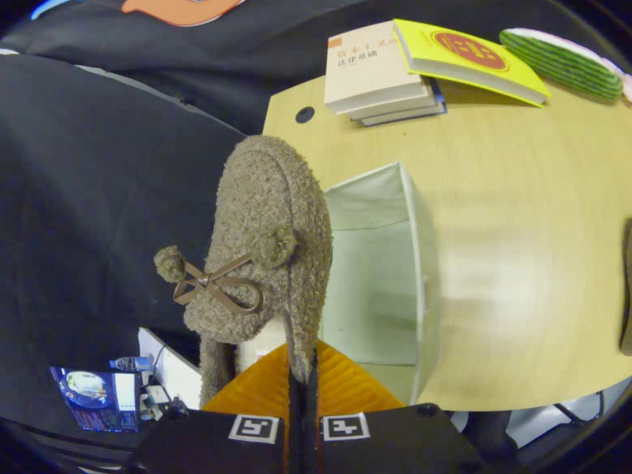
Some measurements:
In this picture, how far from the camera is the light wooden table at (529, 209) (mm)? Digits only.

289

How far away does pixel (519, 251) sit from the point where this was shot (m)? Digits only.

0.287

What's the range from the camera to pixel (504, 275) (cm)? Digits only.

29.2

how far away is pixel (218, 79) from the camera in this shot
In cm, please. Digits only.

66.3

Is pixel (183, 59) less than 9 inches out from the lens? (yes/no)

no

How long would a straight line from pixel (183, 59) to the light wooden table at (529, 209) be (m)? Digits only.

0.916

